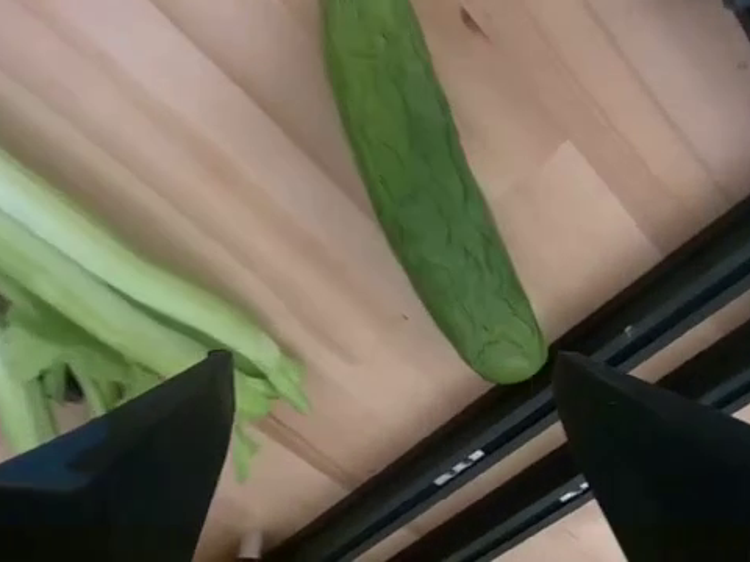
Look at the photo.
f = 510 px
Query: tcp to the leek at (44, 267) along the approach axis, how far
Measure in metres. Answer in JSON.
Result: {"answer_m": 0.064}
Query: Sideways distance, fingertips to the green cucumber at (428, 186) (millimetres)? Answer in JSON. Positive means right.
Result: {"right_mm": 13}
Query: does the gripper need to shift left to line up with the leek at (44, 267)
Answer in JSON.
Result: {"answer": true}
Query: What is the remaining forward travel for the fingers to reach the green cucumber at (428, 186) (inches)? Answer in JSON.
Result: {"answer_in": 2.6}
